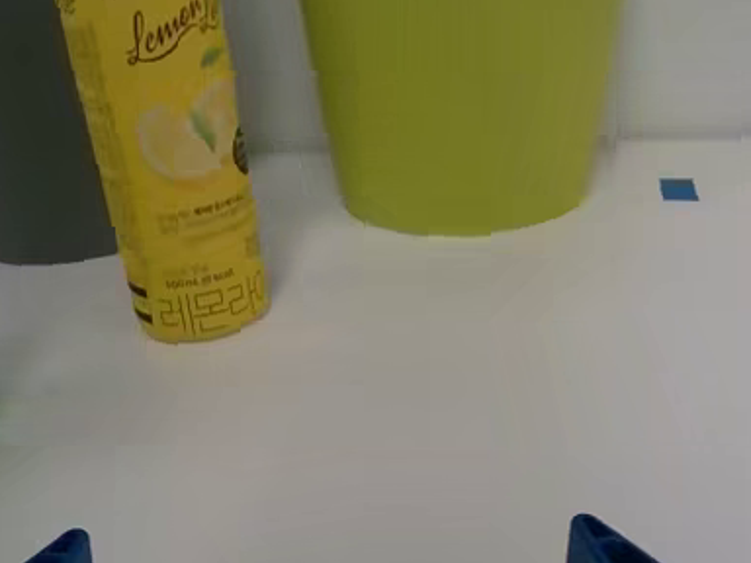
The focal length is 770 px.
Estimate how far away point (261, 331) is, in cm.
35.4
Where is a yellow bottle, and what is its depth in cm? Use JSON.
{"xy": [139, 14], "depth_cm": 27.9}
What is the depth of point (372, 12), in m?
0.376
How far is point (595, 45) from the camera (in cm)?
40.0
